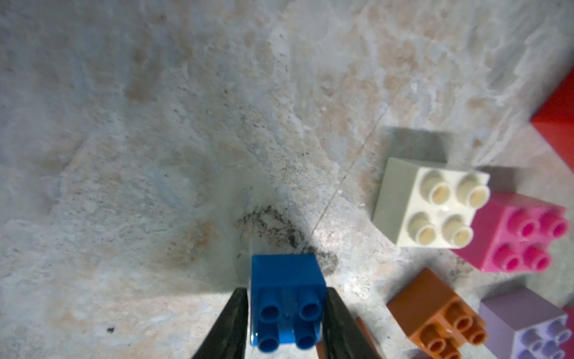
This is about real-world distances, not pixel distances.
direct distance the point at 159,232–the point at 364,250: 103 millimeters
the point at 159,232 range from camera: 93 millimeters
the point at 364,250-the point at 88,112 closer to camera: the point at 88,112
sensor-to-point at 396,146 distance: 93 millimeters
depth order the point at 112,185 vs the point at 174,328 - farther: the point at 174,328
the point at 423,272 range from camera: 115 millimeters
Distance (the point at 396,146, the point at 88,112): 128 millimeters
